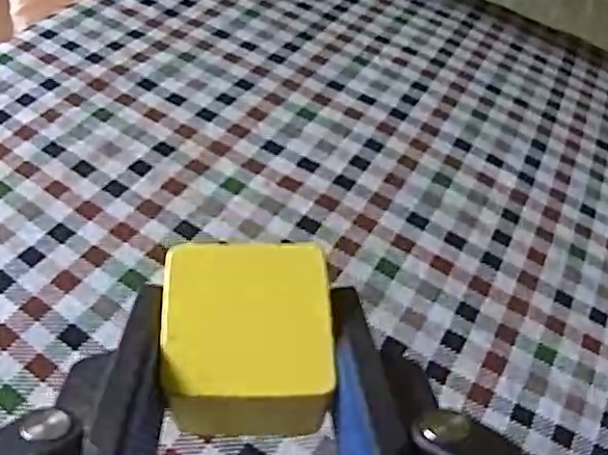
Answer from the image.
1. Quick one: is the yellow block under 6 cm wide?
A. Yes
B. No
A
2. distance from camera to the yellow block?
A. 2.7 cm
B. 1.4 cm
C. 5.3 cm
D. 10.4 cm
D
